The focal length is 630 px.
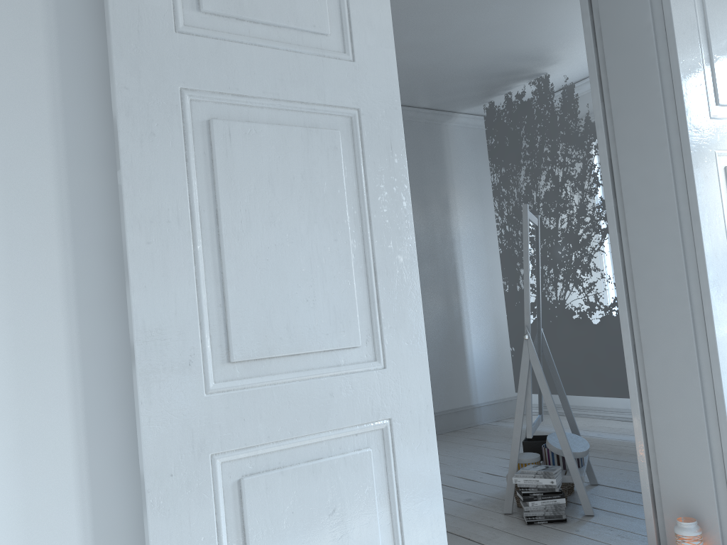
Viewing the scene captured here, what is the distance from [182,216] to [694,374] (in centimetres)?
191

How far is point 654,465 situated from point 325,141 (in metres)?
1.88

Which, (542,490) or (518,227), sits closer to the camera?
(542,490)

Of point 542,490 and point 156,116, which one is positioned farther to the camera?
point 542,490

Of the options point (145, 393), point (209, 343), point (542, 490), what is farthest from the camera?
point (542, 490)

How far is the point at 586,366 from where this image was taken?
480 centimetres

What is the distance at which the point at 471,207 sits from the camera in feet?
19.1

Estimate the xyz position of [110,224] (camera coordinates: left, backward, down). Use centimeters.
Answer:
(49, -121, -11)

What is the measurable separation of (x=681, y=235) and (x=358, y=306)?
1.47 metres

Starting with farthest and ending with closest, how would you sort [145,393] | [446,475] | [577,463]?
[446,475]
[577,463]
[145,393]

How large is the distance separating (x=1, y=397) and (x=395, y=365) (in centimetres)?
79

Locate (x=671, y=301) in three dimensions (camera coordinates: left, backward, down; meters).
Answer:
(-1.13, -2.32, 0.07)

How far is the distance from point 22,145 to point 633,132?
83.0 inches

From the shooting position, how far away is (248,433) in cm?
124

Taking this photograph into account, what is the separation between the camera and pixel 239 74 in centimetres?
131

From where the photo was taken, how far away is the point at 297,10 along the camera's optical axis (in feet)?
4.61

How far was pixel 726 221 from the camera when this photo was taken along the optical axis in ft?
7.45

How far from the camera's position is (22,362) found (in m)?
1.11

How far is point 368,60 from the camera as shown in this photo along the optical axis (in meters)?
1.50

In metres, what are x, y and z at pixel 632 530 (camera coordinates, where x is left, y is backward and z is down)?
(-1.15, -2.68, 1.05)

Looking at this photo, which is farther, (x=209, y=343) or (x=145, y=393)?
(x=209, y=343)

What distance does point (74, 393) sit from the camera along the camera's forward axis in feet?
3.77

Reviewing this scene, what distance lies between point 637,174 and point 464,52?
93.8 inches
